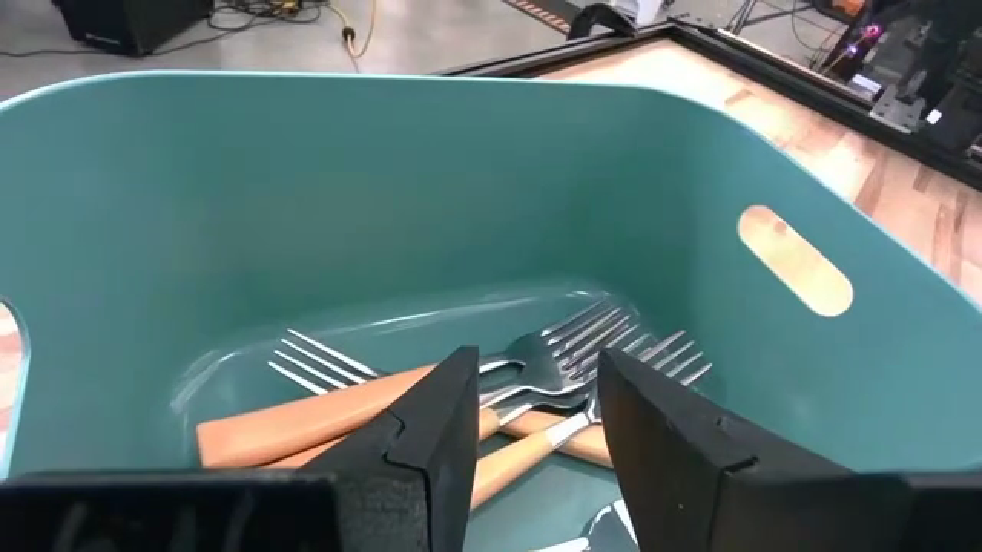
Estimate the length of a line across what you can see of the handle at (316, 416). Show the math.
Physical size ≈ 1.9 cm
Edge pixels: (312, 398), (323, 441)
Apparent size = √((323 − 312)² + (441 − 398)²) = 44 px
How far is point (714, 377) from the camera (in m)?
0.281
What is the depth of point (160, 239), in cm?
20.3
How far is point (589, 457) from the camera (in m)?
0.230
